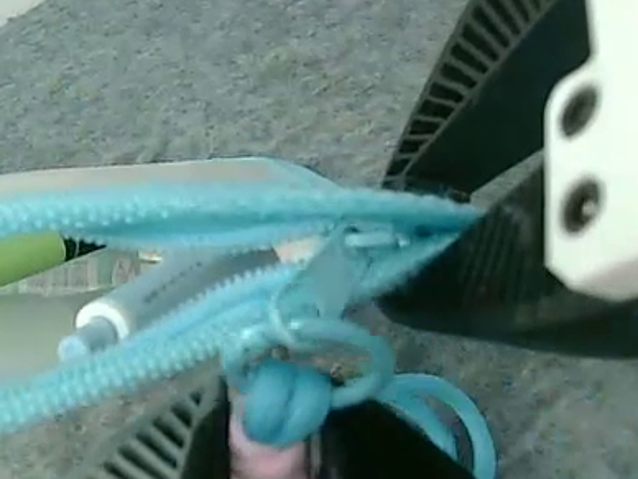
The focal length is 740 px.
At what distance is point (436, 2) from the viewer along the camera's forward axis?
342mm

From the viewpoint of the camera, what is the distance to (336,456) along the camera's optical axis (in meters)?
0.108

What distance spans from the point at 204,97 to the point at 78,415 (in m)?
0.158

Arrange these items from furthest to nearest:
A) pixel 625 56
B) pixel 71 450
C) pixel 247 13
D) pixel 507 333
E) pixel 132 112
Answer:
pixel 247 13
pixel 132 112
pixel 71 450
pixel 507 333
pixel 625 56

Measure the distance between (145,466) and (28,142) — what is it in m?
0.291

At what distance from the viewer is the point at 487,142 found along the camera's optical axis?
0.421 feet

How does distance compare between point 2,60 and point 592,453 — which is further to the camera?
point 2,60

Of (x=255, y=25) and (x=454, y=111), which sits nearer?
(x=454, y=111)

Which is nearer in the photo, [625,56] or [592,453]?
[625,56]

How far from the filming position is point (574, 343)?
92 millimetres

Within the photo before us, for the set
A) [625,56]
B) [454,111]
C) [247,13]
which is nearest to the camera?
[625,56]

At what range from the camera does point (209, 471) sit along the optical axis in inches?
4.22

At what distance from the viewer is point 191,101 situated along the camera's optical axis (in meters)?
0.344

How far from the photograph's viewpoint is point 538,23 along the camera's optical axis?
11.0cm

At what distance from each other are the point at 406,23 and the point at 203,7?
4.55 inches

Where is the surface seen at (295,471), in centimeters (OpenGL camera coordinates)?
(-0.4, -3.8, -12.1)

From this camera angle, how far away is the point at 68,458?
0.237 m

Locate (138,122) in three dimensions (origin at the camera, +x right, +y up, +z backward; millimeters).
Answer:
(-83, 54, -343)

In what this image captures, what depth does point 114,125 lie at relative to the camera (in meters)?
0.346

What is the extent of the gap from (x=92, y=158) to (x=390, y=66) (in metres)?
0.139

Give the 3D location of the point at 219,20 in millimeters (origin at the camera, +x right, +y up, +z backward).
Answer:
(-50, 111, -379)

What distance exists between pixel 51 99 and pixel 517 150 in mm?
301

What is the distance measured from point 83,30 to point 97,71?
0.045 m
